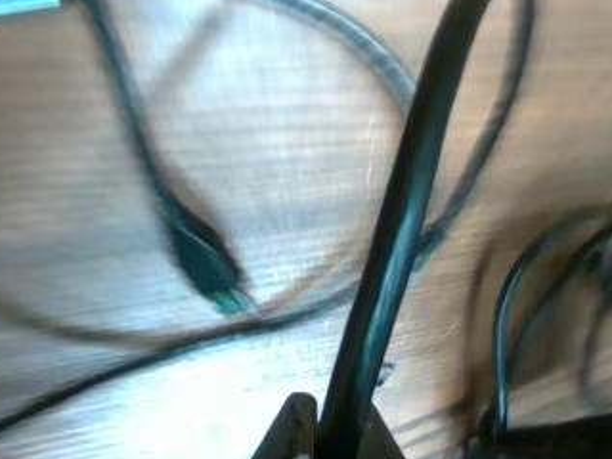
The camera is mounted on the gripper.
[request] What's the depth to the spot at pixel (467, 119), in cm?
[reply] 20.5
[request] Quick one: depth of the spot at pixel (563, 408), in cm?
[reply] 27.2
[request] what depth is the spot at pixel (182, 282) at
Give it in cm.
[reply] 19.9
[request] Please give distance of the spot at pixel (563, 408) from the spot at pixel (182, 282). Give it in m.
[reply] 0.181
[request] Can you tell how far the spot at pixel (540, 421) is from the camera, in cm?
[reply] 27.1
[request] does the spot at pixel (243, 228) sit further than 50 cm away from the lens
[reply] no
